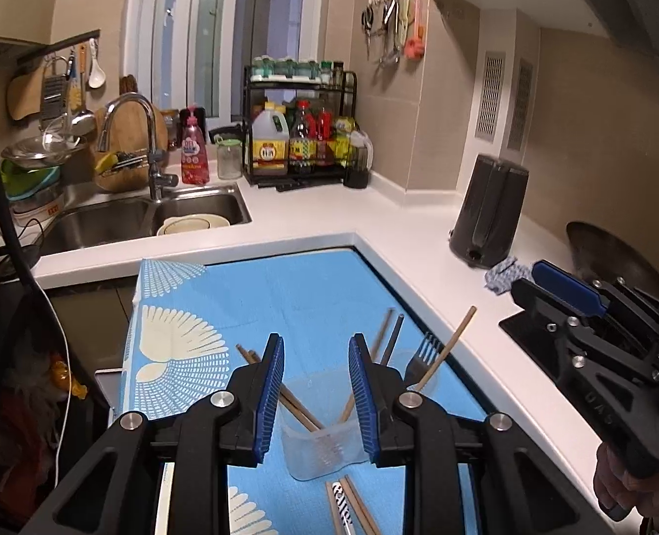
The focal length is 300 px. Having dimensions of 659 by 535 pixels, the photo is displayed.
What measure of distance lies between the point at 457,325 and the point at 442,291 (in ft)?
0.323

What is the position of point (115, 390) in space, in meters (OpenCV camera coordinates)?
(-0.636, 0.372, 0.686)

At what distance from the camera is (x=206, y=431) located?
0.208ft

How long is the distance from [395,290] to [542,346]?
31.9cm

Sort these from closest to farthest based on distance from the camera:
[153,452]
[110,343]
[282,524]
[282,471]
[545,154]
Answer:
[153,452] → [282,524] → [282,471] → [110,343] → [545,154]

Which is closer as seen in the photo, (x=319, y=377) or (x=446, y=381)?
(x=319, y=377)

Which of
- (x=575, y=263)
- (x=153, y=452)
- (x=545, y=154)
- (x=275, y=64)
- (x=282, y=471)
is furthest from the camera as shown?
(x=275, y=64)

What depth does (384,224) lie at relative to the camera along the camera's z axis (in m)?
0.793

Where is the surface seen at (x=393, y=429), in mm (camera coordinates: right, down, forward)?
(17, 43, 72)

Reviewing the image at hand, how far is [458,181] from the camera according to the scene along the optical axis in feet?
3.064

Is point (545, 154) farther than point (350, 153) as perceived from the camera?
No

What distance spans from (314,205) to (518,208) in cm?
55.0

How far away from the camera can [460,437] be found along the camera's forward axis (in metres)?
0.068

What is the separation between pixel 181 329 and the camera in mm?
468

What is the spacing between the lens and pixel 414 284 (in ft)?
1.858

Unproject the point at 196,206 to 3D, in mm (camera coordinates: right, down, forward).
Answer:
(-438, -203, 922)

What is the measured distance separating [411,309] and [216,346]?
1.203 ft

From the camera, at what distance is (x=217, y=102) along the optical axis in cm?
101.2

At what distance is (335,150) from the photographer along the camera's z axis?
106.2 centimetres

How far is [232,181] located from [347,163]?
1.365ft

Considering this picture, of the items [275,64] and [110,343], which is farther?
[275,64]

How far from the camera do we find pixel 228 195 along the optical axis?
0.951 meters

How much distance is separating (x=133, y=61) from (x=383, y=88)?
0.942 meters
